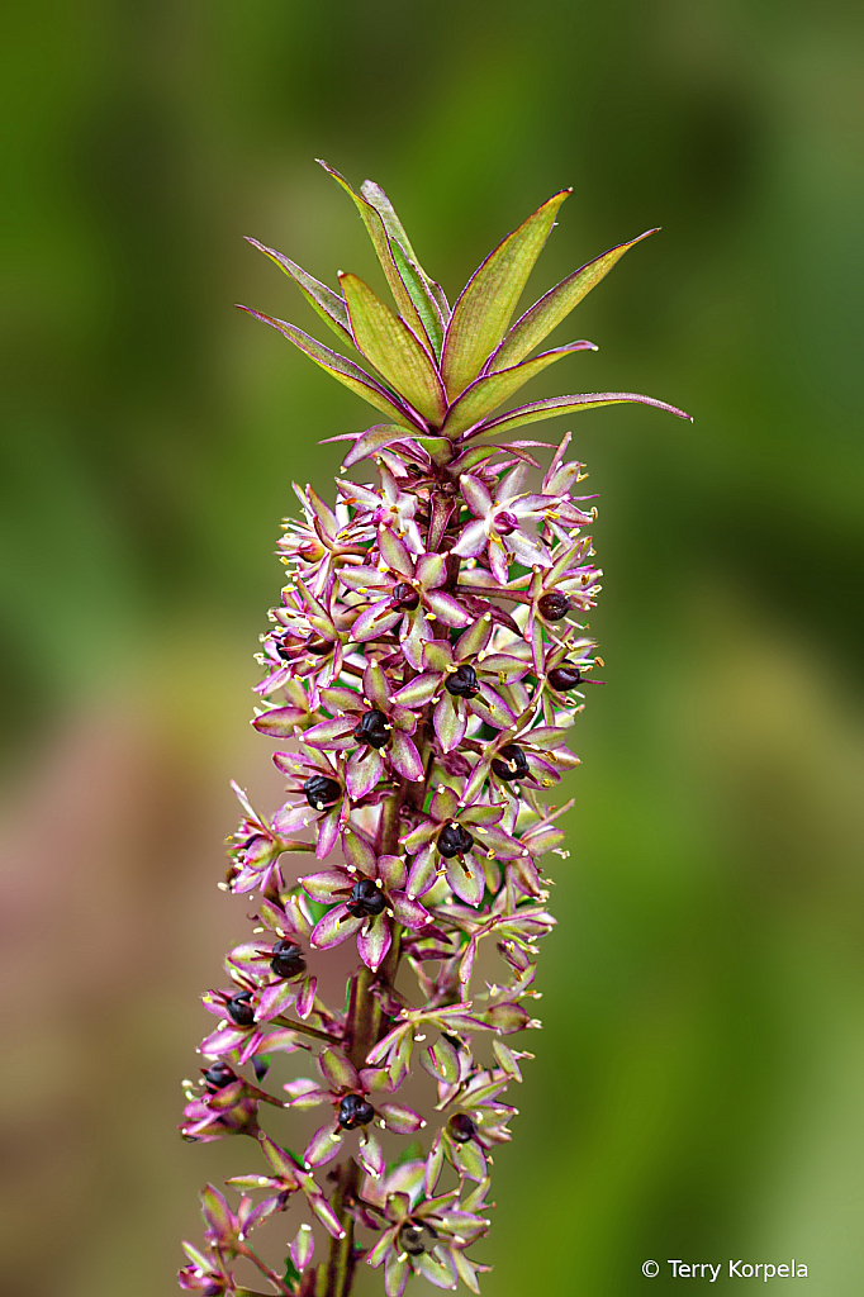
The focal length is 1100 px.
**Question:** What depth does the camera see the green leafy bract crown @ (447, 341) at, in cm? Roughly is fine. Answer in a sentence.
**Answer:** The z-distance from the camera to the green leafy bract crown @ (447, 341) is 19 cm.

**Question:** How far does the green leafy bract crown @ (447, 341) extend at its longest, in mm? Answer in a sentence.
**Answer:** The actual length of the green leafy bract crown @ (447, 341) is close to 77 mm.

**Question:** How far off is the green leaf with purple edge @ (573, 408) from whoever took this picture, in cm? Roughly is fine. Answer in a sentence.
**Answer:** The green leaf with purple edge @ (573, 408) sits 19 cm from the camera.

